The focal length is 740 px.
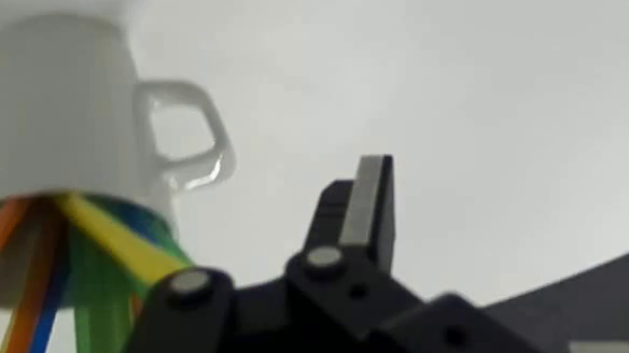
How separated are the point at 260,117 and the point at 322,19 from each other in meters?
0.081

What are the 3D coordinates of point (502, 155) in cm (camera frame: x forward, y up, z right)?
(53.2, 1.5, 13.8)

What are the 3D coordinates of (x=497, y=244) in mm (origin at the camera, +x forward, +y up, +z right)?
(647, -61, 162)

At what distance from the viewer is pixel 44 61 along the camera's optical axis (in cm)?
33.6

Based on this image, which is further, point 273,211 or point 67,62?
point 273,211

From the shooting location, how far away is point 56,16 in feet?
1.172

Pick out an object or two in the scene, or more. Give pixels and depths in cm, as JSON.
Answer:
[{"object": "white mug", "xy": [59, 125], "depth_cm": 30.8}]

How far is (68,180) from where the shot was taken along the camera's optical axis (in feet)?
0.947

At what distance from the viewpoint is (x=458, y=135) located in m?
0.501

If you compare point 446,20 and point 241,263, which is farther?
point 241,263

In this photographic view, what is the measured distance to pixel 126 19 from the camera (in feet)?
1.206

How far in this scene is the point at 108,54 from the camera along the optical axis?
1.164 ft

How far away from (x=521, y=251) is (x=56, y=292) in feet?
1.448

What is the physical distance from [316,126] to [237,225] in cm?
10.8

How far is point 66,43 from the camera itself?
346 mm

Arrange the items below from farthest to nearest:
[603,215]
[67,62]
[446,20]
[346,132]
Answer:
[603,215] → [346,132] → [446,20] → [67,62]

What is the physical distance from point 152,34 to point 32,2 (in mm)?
54

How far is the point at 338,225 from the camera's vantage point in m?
0.132
